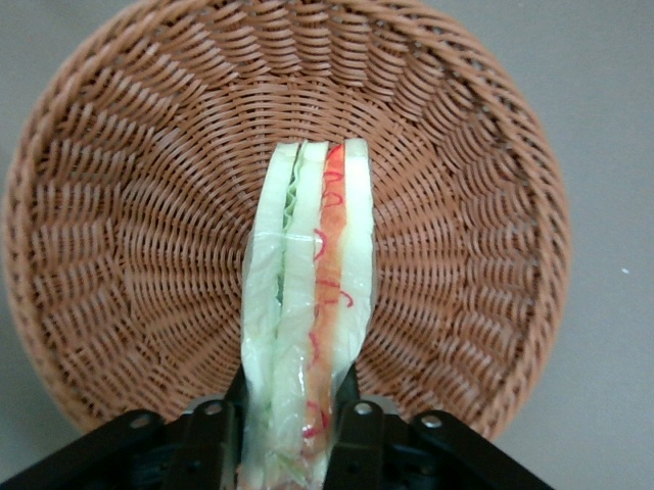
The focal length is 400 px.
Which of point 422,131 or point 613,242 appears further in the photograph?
point 613,242

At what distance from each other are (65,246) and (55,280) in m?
0.02

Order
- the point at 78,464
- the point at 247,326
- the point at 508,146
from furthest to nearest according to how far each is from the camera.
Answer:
the point at 508,146 → the point at 247,326 → the point at 78,464

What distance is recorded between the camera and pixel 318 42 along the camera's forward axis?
0.669 feet

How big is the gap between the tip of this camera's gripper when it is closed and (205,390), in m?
0.13

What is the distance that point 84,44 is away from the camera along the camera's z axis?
188 mm

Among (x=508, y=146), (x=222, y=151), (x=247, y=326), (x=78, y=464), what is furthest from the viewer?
(x=222, y=151)

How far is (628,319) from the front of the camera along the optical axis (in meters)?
0.26

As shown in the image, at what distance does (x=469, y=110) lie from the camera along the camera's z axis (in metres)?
0.20

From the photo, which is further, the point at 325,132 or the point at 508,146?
the point at 325,132

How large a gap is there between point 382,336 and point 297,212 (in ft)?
0.41

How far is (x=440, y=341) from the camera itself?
0.820ft

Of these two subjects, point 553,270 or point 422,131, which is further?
point 422,131

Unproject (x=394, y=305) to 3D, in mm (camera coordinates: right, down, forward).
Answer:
(40, 34, 245)

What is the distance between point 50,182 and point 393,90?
0.19 meters

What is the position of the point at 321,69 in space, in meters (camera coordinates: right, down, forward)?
(-0.005, -0.101, 0.221)

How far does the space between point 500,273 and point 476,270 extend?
0.02 m

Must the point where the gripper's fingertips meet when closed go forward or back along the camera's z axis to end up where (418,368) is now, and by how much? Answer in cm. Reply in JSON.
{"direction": "forward", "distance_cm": 9.0}

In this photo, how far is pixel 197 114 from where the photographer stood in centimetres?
23.3

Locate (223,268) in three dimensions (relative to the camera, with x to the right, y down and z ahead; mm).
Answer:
(-66, 12, 247)

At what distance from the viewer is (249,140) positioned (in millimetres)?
235

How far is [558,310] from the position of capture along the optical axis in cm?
20.1

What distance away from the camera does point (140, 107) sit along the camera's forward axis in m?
0.22

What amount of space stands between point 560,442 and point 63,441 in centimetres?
35.2

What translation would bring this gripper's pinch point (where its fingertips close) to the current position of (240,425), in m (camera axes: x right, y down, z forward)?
(-0.017, 0.005, -0.035)

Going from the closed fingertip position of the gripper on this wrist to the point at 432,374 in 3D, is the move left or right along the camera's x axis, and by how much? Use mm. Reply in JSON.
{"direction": "right", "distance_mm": 77}

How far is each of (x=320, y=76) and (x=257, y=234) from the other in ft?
0.39
